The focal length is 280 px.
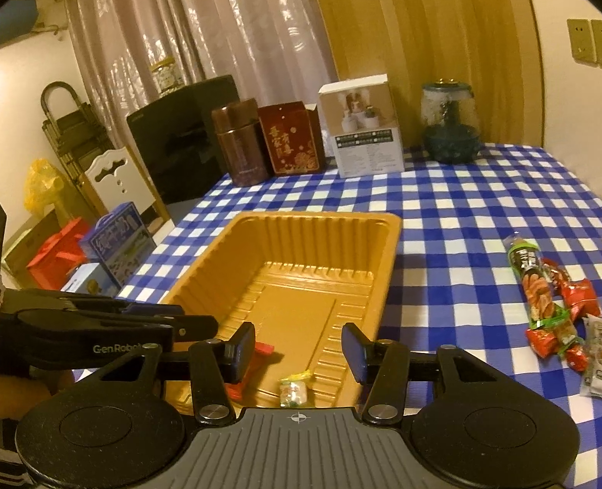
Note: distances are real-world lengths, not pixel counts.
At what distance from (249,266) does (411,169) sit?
0.365m

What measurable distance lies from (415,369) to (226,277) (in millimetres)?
290

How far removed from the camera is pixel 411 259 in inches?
12.91

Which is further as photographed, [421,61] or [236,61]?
[236,61]

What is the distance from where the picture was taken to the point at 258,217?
36.2 cm

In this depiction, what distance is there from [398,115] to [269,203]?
0.355 meters

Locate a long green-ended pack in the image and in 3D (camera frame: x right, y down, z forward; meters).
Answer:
(537, 290), at (0.232, 0.041, 0.208)

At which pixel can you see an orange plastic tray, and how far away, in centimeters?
[387, 259], 24.7 centimeters

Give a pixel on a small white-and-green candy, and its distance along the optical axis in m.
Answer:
(293, 392), 0.218 m

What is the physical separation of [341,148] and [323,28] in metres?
1.050

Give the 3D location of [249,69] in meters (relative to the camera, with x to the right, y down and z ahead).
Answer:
(-0.273, -0.950, 1.333)

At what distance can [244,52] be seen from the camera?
4.170ft

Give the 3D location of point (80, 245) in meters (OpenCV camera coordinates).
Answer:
(-0.715, -0.008, 0.733)

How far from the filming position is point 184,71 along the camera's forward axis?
133.4 centimetres

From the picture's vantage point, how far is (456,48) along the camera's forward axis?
44.3 centimetres

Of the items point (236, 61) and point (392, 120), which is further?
point (236, 61)

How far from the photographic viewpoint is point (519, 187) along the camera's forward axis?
38.7cm

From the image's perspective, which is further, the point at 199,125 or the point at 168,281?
the point at 199,125

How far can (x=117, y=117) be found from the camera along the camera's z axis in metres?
1.645

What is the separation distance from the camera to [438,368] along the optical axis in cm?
7.5
